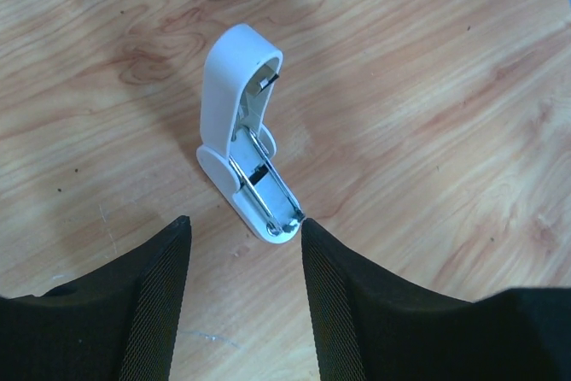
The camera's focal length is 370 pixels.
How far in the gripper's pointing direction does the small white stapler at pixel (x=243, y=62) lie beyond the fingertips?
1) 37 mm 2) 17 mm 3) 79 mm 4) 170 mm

2) 17 mm

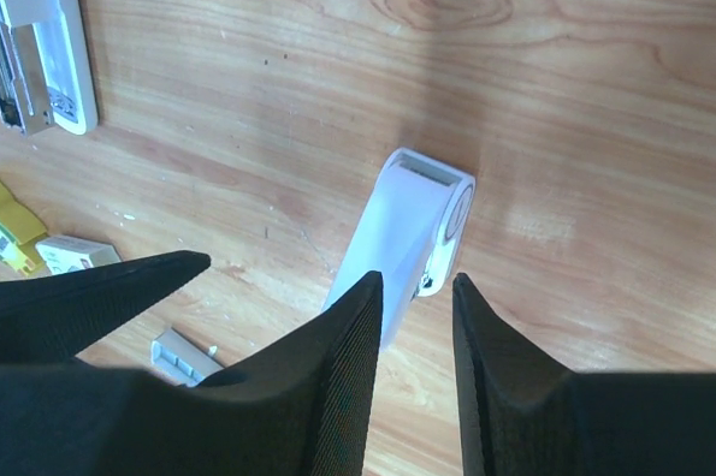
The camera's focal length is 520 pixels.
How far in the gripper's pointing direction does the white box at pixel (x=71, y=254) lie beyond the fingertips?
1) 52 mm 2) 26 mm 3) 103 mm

3) 103 mm

